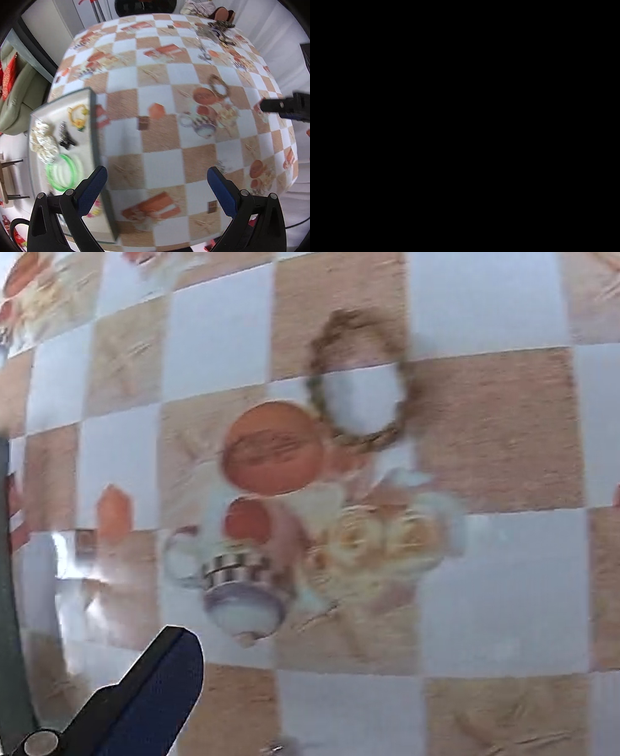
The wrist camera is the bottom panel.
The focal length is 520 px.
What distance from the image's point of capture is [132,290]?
282mm

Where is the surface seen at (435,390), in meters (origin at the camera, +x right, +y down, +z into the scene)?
(0.050, -0.045, 0.200)

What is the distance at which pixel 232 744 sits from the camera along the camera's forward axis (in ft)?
0.768

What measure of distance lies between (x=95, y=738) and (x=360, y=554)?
0.485 feet

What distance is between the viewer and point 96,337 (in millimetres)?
292

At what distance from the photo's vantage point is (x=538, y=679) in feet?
0.580

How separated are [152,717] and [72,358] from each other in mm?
277

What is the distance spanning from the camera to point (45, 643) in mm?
300

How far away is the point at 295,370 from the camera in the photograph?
229 millimetres

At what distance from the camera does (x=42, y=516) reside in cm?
30.4

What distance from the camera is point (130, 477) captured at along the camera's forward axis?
10.57 inches

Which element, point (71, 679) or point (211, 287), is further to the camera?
point (71, 679)

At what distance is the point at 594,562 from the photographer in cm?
17.1

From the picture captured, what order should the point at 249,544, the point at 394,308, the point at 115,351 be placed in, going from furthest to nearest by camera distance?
1. the point at 115,351
2. the point at 249,544
3. the point at 394,308

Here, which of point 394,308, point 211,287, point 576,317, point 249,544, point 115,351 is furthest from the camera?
point 115,351

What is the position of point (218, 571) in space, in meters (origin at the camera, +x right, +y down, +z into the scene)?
(-0.044, 0.031, 0.240)

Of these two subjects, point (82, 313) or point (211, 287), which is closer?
point (211, 287)

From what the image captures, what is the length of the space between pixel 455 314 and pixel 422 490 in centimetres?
7.4

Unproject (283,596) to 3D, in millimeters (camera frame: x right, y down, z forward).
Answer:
(-12, 40, 224)

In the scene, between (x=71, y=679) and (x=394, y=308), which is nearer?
(x=394, y=308)

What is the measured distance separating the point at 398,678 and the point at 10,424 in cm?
31.2

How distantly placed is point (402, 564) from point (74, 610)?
0.665 ft

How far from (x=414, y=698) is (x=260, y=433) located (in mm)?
132
